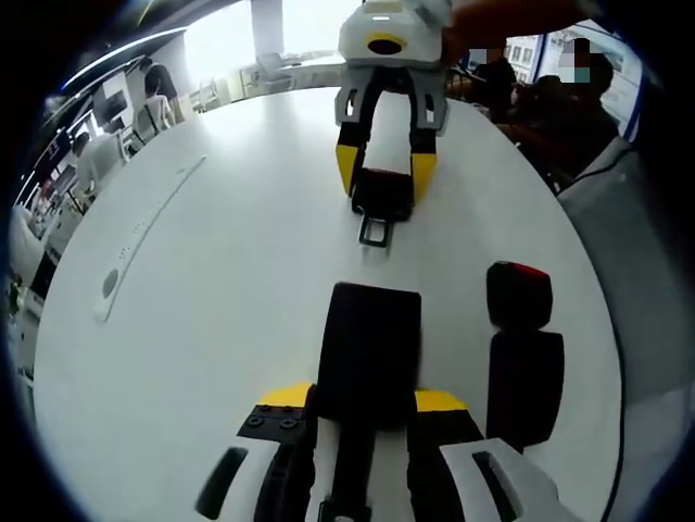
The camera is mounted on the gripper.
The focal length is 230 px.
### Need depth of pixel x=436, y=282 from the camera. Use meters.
0.170 m

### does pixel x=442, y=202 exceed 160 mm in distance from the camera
Yes

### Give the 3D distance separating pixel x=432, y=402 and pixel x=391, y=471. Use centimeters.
6.6 cm

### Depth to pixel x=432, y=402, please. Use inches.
3.3 in

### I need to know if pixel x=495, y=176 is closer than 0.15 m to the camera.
No

